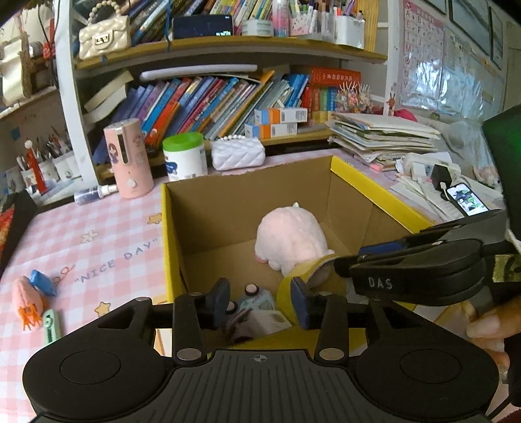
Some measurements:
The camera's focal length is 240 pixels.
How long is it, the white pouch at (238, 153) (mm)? Approximately 126 mm.
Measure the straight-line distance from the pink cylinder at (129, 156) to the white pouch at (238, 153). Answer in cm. They're about 24.5 cm apart.
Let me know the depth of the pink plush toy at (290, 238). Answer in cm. 27.0 cm, roughly.
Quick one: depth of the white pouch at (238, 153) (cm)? Depth: 54.3 cm.
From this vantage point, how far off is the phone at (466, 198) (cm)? Looks like 41.1 cm.
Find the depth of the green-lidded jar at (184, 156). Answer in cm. It's roughly 47.1 cm from the lens.
